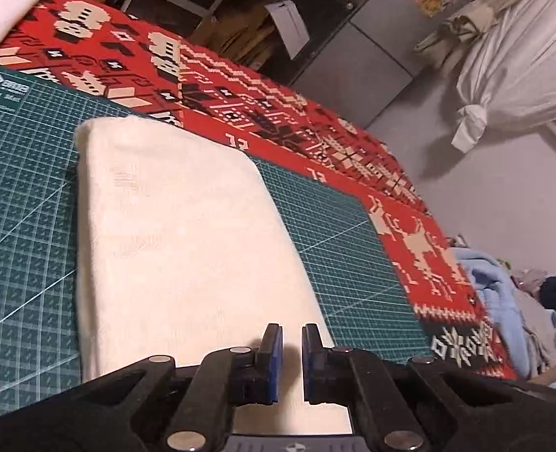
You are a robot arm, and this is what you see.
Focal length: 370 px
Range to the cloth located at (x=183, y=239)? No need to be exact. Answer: The camera is 18cm from the cloth located at (x=183, y=239).
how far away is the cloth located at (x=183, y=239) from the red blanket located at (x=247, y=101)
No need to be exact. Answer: My estimate is 34cm.
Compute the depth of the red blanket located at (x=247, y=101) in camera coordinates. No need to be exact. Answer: Its depth is about 47cm.
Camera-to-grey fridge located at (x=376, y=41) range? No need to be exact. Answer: Depth: 157cm.
